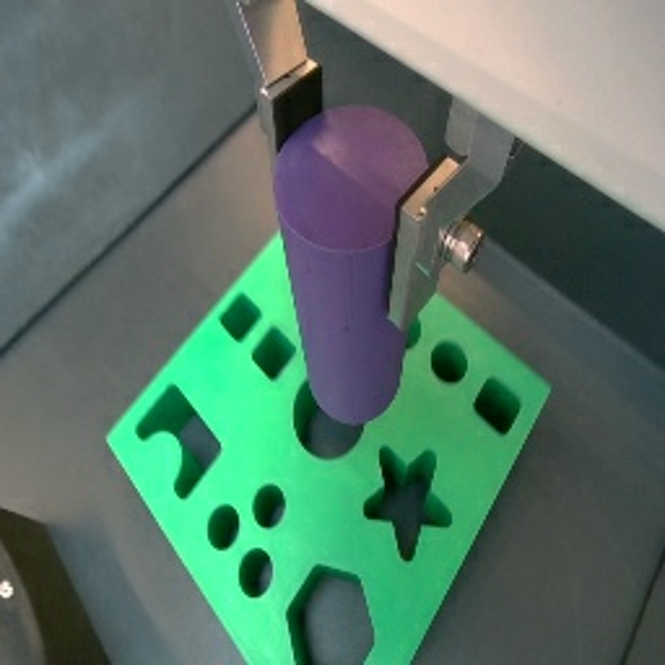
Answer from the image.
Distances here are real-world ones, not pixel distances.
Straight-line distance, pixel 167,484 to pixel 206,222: 9.2 inches.
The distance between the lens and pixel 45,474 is 13.7 inches.
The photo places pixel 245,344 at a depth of 12.6 inches.
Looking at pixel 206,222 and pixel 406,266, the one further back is pixel 206,222.
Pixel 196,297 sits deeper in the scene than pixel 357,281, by 11.3 inches.
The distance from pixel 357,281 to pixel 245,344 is 8.4 inches.
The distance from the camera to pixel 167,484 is 11.1 inches.
